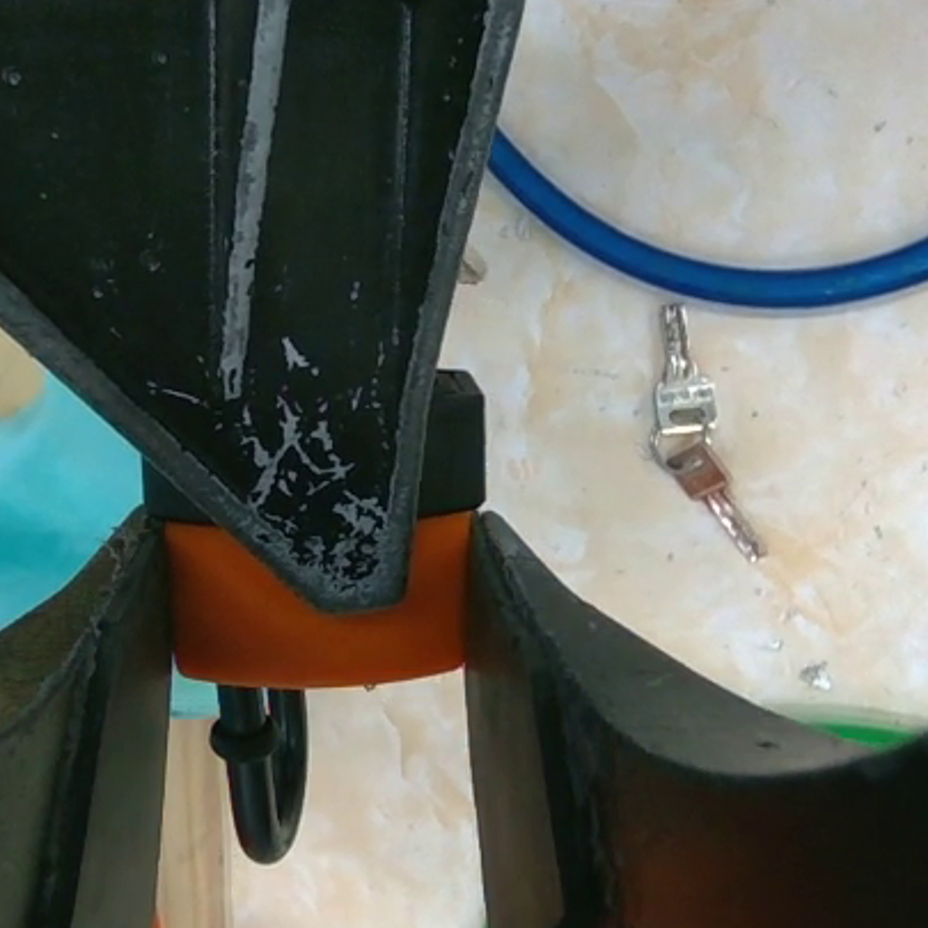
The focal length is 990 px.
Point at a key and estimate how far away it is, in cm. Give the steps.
Position in the image: (690, 464)
Edge pixels: (682, 447), (748, 560)
Size in the image = √((748 − 682)² + (560 − 447)²) = 131 px
Actual size ≈ 4.0 cm
Distance = focal length × actual size / size in the image = 990 × 4.0 / 131 = 30.2 cm
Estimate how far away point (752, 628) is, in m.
0.309
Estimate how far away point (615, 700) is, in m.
0.079
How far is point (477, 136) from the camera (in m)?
0.098
